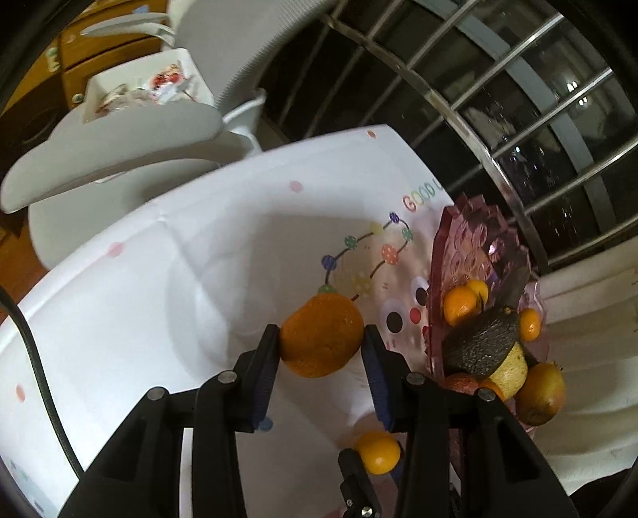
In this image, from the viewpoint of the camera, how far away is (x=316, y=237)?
189 millimetres

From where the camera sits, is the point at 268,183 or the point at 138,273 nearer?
the point at 138,273

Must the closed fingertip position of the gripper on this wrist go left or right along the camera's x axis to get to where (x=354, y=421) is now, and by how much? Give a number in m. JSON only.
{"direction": "right", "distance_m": 0.027}

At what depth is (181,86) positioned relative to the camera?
326mm

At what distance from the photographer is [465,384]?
14.0 cm

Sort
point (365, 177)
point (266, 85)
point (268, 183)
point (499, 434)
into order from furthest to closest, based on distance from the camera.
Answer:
1. point (266, 85)
2. point (365, 177)
3. point (268, 183)
4. point (499, 434)

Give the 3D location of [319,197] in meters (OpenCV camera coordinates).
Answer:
(0.001, -0.063, 0.204)

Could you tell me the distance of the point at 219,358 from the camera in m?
0.134

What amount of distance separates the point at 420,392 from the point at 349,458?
0.096 meters

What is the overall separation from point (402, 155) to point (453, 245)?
0.157m

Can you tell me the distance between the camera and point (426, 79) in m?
0.330

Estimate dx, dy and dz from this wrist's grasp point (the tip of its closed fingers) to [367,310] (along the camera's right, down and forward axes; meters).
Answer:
(0.038, -0.004, 0.057)

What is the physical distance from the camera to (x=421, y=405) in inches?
2.50

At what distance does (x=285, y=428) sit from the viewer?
0.134 metres

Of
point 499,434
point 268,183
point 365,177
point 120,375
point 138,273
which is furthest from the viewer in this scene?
point 365,177

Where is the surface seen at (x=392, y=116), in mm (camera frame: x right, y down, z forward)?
(155, -322, 423)

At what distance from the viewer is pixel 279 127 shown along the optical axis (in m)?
0.667

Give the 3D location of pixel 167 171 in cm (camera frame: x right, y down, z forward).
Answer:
(-24.5, -16.1, 32.3)

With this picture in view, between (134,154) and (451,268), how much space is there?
29.8 centimetres

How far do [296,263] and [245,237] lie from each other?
0.135 ft

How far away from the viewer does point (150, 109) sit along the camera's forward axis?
14.3 centimetres

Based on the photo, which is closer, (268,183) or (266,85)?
(268,183)

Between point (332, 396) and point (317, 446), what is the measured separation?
0.127ft

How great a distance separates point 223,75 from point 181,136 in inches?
6.54

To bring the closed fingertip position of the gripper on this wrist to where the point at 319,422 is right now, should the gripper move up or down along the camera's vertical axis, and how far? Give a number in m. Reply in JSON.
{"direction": "down", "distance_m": 0.069}

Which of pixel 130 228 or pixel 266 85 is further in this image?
pixel 266 85

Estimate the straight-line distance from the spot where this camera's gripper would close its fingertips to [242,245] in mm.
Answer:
80
